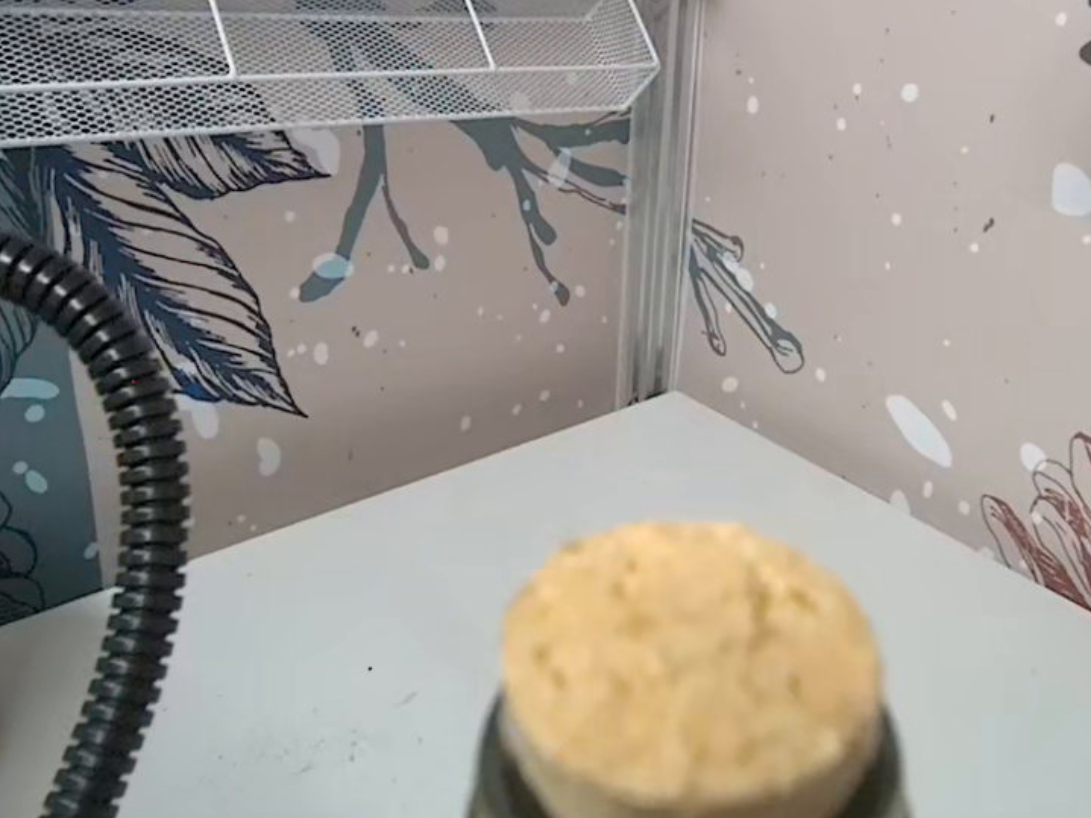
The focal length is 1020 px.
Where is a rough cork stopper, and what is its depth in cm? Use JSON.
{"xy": [685, 659], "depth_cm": 6.3}
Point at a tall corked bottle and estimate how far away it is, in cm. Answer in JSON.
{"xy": [685, 817], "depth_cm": 5.6}
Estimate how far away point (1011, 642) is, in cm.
62.0
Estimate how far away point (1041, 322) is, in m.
0.689
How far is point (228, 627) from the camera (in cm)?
57.4
